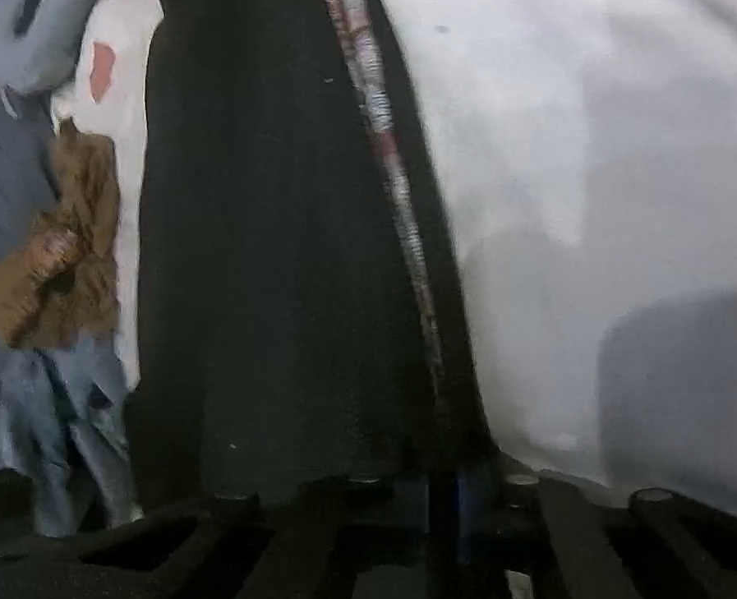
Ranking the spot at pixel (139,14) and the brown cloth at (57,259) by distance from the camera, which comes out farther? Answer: The brown cloth at (57,259) is further away.
